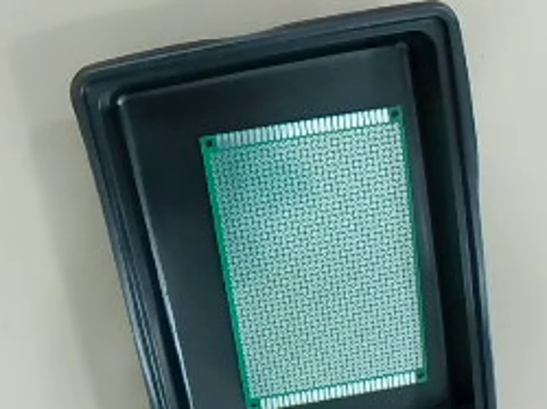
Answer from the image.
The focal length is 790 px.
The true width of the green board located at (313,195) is 7.9 centimeters.
